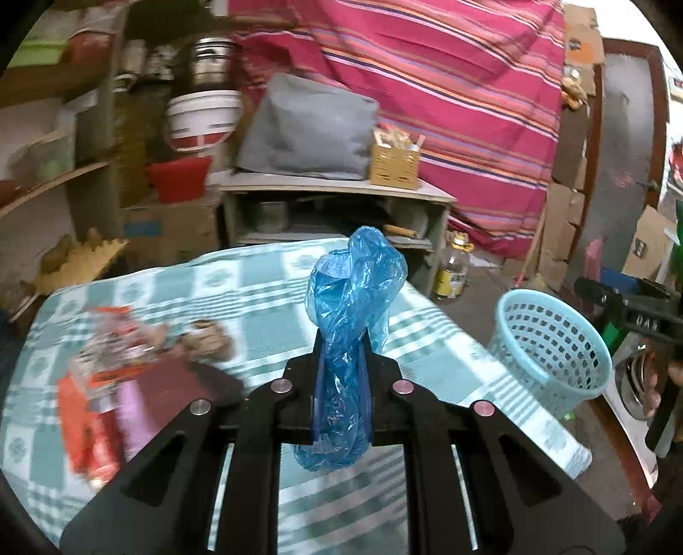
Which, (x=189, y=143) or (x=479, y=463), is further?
(x=189, y=143)

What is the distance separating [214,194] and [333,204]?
0.497m

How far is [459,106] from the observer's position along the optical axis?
0.968 m

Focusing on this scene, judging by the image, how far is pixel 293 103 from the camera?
723mm

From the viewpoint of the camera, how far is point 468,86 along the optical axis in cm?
92.9

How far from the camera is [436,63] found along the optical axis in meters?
0.868

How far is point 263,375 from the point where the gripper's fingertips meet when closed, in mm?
169

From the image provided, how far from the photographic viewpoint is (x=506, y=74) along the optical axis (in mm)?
882

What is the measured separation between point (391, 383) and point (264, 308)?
305mm

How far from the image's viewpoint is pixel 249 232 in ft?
2.954

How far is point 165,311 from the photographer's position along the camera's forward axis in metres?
0.322

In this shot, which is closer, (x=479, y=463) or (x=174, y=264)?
(x=479, y=463)

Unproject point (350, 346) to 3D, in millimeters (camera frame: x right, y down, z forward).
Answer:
(3, 29, 101)

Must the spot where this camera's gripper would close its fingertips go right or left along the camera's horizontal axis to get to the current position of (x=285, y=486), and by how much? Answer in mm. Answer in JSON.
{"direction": "left", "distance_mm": 45}

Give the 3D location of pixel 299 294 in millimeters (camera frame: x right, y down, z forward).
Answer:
(-63, 34, 390)

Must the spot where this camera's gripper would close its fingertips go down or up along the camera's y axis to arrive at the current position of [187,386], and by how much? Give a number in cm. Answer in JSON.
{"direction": "down", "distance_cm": 5.1}

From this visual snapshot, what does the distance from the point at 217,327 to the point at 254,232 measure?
0.692 meters

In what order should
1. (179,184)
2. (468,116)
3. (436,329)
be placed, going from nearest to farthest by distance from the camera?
(436,329)
(179,184)
(468,116)

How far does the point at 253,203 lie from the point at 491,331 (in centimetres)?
115.2

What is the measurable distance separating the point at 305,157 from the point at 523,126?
1190mm

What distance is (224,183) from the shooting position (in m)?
0.747

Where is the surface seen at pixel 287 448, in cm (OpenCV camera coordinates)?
(-4.7, 15.3, 18.7)

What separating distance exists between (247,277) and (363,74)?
98.0 cm

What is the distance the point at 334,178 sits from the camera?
0.837m

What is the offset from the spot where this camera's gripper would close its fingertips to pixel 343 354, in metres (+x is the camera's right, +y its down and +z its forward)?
(0.001, -0.002, -0.030)

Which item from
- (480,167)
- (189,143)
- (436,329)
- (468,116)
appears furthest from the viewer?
(480,167)

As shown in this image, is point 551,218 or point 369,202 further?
point 551,218
